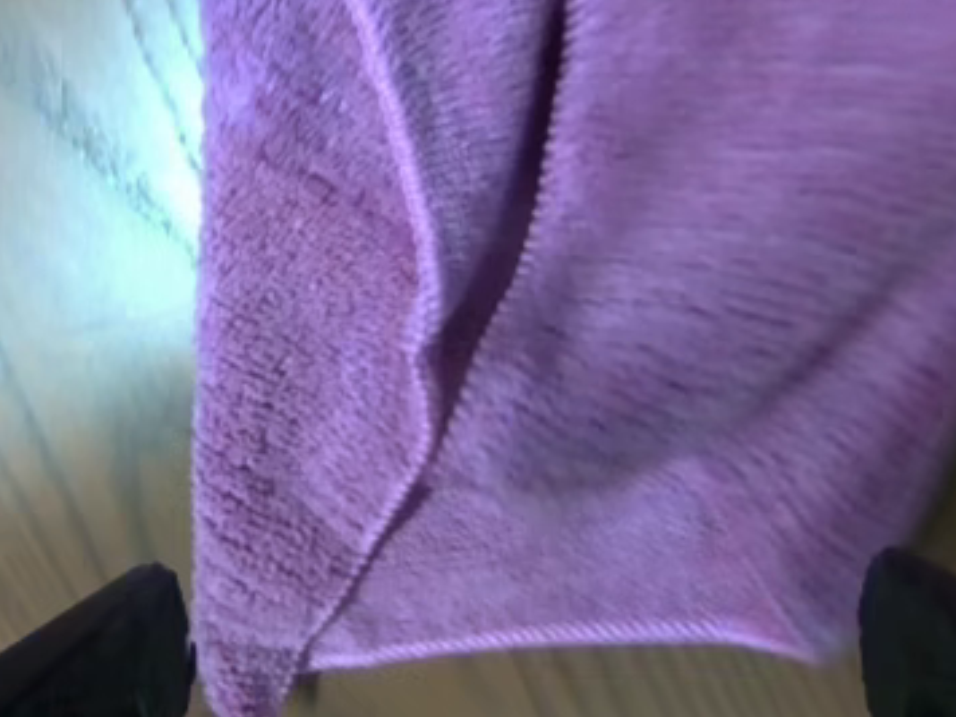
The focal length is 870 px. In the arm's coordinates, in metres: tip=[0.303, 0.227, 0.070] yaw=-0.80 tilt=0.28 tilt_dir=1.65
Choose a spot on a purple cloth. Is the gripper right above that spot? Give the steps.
Purple cloth: at (586, 385)
Where the gripper would land: (591, 391)
Error right in the picture ~ 0.000 m
Error up in the picture ~ 0.001 m
Picture right, in the arm's axes = (cos(yaw), sin(yaw)) = (cos(-0.80), sin(-0.80)) = (0.697, -0.717)
Picture up, in the arm's axes = (-sin(yaw), cos(yaw)) = (0.717, 0.697)
Move = error right * picture right + error up * picture up = 0.000 * (0.697, -0.717) + 0.001 * (0.717, 0.697) = (0.001, 0.001) m
New position = tip + move = (0.303, 0.227) + (0.001, 0.001) = (0.304, 0.228) m
Distance to move = sqrt(0.001**2 + 0.001**2) = 0.001 m
Lined up (within 0.02 m)? 0.001 < 0.02, so yes
